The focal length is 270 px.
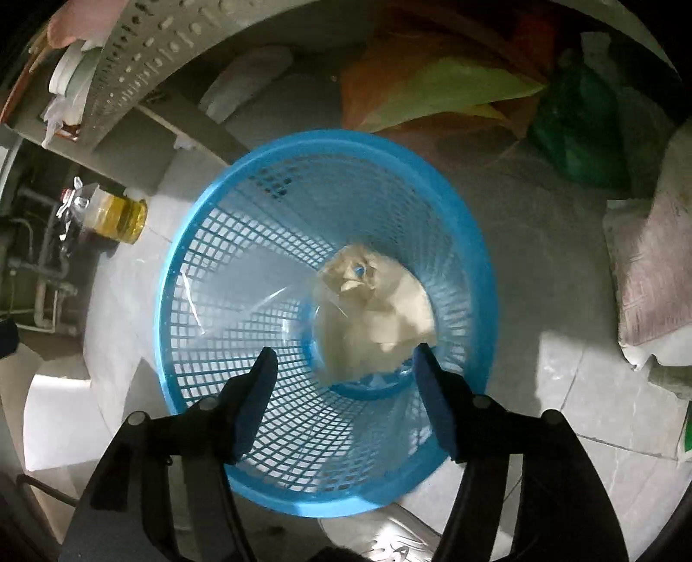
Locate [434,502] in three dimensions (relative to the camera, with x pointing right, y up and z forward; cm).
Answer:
(11.8, -27.8, 24.2)

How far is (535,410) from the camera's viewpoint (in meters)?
0.219

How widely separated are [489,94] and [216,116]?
67.2cm

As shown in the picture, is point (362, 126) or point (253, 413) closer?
point (253, 413)

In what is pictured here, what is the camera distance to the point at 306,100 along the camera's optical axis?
1.439ft

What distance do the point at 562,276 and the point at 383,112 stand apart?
0.894ft

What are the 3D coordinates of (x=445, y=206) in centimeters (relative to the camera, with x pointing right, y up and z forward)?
(5.1, 4.0, 12.1)

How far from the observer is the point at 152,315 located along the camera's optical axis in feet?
1.811

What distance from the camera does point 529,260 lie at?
25.3cm

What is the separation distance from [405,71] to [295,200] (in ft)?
0.602

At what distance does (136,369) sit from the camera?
0.565 metres

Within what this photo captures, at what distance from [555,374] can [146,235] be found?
98.7 centimetres

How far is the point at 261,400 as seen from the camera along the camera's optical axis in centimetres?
9.2

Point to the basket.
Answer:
[242,471]

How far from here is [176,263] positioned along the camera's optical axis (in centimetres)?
19.2

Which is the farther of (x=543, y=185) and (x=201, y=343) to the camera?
(x=543, y=185)

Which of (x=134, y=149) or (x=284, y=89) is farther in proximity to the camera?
(x=134, y=149)

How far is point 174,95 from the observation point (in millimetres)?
197

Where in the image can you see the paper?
[381,316]
